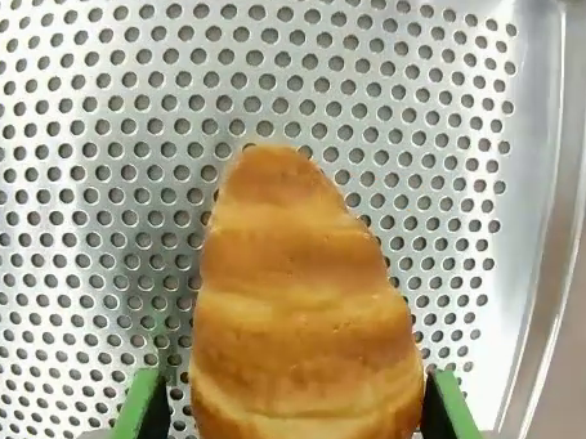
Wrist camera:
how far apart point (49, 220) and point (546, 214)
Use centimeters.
17.0

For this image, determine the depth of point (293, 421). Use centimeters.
9.9

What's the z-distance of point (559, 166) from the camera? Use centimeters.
14.8

